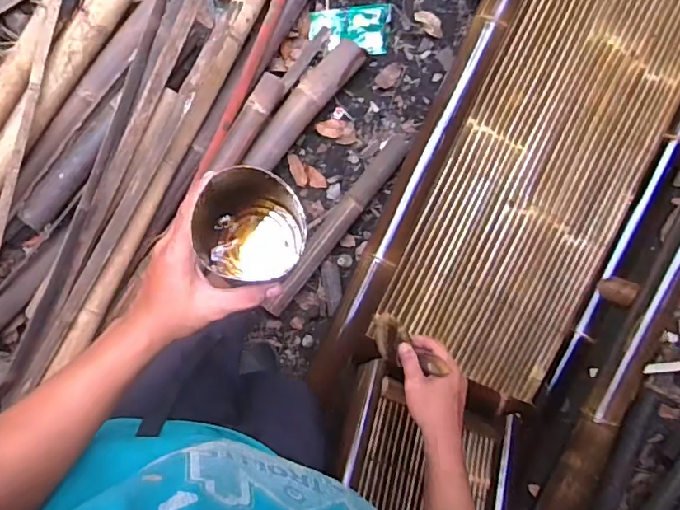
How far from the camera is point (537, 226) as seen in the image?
3.889ft

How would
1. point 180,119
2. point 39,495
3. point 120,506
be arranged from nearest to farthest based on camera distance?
point 120,506 < point 39,495 < point 180,119

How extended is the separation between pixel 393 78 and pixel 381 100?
0.065m

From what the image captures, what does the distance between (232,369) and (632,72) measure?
1.052 meters

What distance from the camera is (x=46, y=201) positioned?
1.188 meters

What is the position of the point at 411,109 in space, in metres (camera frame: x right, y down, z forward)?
(0.190, -0.386, 1.457)

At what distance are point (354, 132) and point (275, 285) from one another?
100.8cm

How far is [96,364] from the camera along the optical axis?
45.4cm

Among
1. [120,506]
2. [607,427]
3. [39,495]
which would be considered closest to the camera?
[120,506]

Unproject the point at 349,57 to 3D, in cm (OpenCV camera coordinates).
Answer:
(2.1, -49.2, 135.9)

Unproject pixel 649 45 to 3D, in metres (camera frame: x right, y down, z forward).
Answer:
(0.659, -0.446, 1.187)

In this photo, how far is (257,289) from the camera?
0.486m

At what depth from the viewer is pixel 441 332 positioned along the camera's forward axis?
3.834 feet

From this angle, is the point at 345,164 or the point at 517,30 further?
the point at 345,164

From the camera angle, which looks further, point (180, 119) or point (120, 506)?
point (180, 119)

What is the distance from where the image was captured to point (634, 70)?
120.1 cm

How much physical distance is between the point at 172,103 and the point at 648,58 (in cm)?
103.3

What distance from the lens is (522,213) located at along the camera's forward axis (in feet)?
3.850

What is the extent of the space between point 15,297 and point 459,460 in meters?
1.143

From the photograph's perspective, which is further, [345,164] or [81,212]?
[345,164]

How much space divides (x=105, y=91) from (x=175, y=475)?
103.8 cm

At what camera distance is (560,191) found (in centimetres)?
117.3

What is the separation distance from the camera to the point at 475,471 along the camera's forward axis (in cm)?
113.5
